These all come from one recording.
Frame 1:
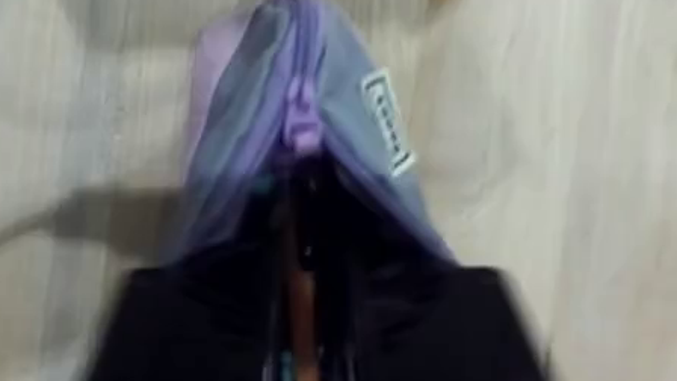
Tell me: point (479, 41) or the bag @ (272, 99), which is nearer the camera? bag @ (272, 99)
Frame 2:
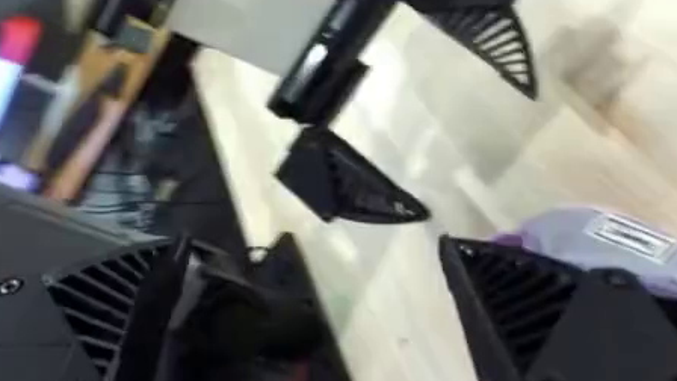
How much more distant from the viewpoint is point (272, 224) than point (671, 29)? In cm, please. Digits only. 27.0
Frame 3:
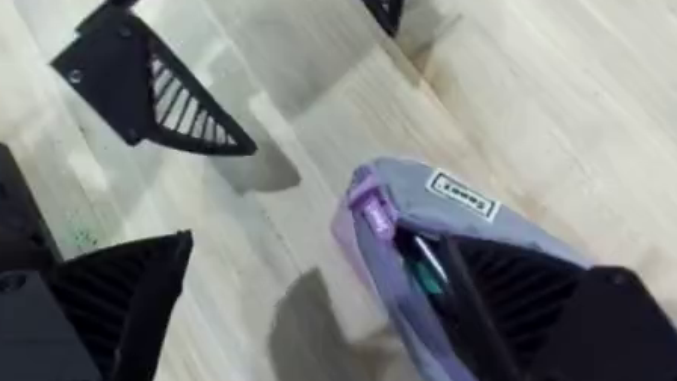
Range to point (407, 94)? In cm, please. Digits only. 37.2
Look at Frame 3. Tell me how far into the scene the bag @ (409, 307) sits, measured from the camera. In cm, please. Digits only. 25.2
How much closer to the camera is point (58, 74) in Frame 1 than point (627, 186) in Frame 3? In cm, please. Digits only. 9.5
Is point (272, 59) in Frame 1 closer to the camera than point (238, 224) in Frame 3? Yes
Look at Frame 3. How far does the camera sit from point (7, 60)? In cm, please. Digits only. 44.7
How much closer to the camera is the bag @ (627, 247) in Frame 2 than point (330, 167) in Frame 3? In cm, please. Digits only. 7.8
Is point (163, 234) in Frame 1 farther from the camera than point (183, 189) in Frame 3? No
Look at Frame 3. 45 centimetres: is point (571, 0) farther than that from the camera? No
